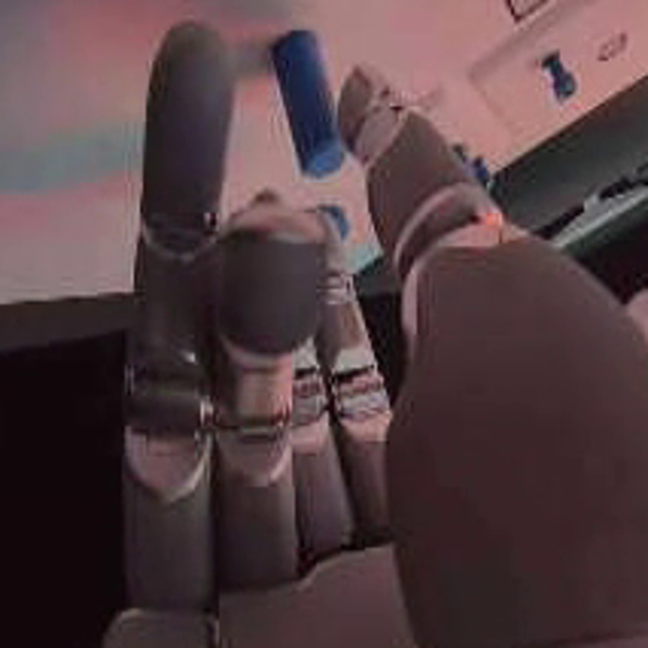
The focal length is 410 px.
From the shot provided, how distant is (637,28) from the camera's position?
173 millimetres

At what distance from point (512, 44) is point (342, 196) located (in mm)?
134

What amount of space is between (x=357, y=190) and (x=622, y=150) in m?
0.388

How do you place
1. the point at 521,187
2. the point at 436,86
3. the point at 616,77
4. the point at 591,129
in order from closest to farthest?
the point at 436,86 → the point at 616,77 → the point at 591,129 → the point at 521,187

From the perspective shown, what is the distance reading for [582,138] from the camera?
1.044ft

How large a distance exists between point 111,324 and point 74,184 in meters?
0.153

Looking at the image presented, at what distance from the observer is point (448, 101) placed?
0.202 meters

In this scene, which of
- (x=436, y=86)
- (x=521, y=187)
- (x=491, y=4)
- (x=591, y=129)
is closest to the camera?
(x=491, y=4)

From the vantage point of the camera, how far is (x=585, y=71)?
204mm

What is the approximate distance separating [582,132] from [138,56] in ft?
1.180

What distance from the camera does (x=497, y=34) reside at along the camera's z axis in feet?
0.525

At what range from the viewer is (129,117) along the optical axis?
0.143 m

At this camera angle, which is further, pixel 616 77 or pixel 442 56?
pixel 616 77

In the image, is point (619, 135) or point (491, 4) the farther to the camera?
point (619, 135)

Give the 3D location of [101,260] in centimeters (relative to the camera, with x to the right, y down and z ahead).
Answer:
(-13.0, -2.7, 22.2)

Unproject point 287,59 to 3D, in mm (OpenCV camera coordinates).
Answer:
(-16, -73, 132)

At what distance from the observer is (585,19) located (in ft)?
0.514

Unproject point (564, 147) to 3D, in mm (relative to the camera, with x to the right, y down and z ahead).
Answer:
(226, -138, 327)

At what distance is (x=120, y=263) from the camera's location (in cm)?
23.2

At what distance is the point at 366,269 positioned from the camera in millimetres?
456

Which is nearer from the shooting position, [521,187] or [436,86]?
[436,86]

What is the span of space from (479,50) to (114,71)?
0.520 feet

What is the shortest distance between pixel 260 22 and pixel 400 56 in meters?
0.066
